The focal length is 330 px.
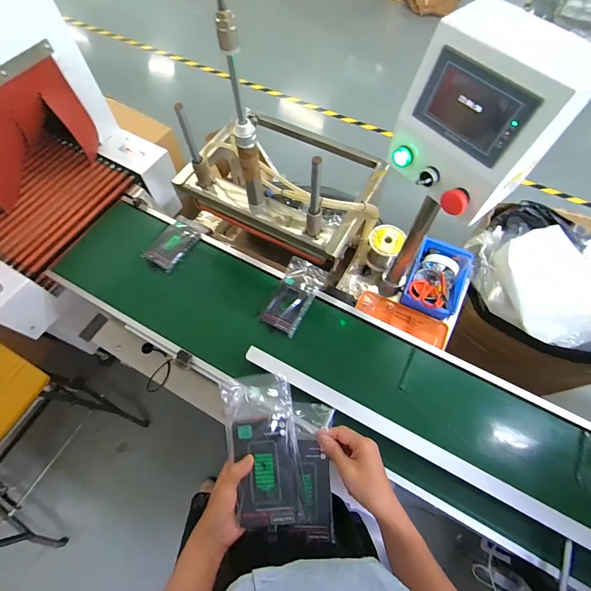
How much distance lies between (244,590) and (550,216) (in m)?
1.336

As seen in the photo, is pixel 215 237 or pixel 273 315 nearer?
pixel 273 315

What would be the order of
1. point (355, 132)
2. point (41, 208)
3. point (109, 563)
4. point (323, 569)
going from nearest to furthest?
1. point (323, 569)
2. point (41, 208)
3. point (109, 563)
4. point (355, 132)

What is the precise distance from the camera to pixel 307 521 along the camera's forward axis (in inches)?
17.51

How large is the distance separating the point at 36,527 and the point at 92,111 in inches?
55.47

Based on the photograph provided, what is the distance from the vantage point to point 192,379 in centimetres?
80.2

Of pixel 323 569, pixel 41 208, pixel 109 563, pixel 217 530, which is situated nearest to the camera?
pixel 323 569

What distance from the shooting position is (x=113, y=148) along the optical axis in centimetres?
99.7

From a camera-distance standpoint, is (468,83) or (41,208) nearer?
(468,83)

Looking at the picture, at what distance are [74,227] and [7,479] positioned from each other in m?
1.148

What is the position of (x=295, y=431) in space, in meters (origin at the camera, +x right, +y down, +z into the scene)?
(0.000, 0.193, 0.464)

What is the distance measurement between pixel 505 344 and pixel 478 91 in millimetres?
868

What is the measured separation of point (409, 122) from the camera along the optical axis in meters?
0.474

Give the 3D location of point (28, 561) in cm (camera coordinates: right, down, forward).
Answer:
(-103.2, 102.8, 125.7)

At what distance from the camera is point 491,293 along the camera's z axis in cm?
104.7

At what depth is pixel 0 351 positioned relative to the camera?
79.1 cm

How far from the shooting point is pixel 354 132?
215.5 centimetres

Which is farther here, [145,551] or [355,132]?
[355,132]

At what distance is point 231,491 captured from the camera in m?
0.432

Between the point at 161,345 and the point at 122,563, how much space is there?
4.315ft

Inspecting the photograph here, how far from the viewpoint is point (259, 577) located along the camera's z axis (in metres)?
0.369

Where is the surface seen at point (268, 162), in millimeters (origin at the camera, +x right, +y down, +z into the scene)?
(-133, -669, 1636)

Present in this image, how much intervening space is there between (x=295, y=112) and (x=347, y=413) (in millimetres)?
2248
